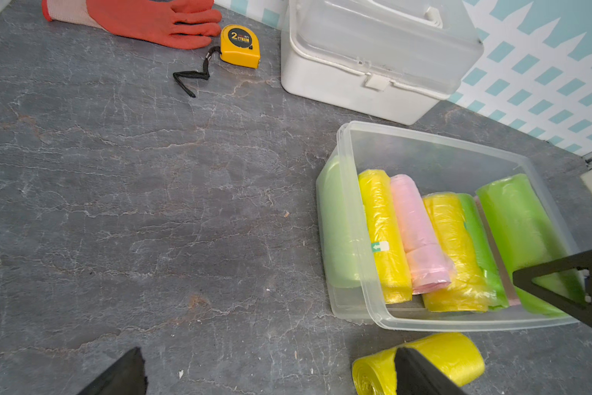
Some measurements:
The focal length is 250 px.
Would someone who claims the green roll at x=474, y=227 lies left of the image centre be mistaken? yes
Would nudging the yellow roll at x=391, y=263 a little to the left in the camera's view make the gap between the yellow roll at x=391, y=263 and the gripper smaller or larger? smaller
